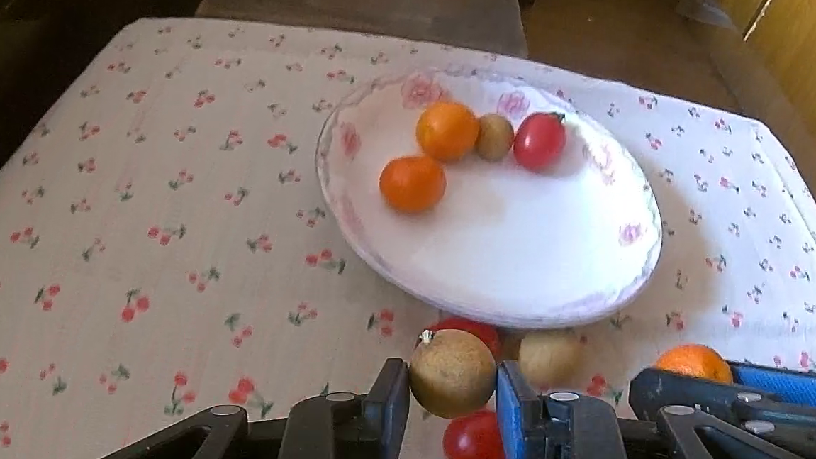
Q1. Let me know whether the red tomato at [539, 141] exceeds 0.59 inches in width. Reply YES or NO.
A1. YES.

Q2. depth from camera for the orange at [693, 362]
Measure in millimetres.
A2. I'd say 167 millimetres.

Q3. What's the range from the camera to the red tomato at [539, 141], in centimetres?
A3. Maybe 30.6 centimetres.

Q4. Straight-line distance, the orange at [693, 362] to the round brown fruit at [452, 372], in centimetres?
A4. Best guess: 8.6 centimetres.

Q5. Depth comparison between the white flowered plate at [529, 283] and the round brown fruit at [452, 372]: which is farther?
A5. The white flowered plate, it's more distant.

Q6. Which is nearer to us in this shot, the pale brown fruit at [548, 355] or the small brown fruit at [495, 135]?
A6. The pale brown fruit, by the look of it.

